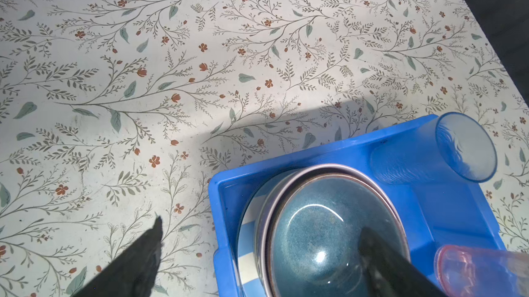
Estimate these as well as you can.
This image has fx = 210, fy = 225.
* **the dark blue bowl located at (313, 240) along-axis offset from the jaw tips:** 9.8 centimetres
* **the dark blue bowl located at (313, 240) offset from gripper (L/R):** Right by 6.8 centimetres
